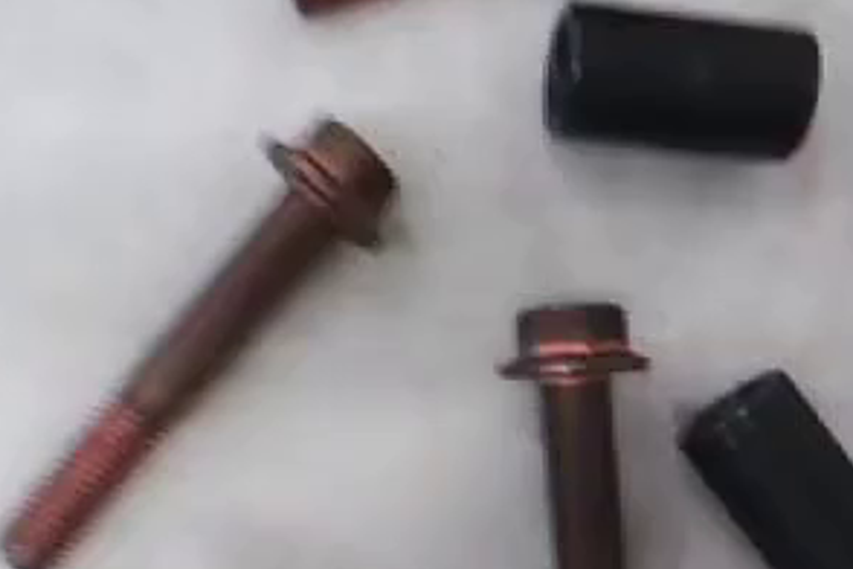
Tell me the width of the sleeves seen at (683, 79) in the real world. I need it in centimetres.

1.7 centimetres

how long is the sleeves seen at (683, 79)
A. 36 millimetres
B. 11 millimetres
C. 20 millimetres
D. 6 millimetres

A.

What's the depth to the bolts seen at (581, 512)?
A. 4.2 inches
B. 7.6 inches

B.

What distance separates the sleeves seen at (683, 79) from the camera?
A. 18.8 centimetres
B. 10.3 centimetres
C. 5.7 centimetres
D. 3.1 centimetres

A.

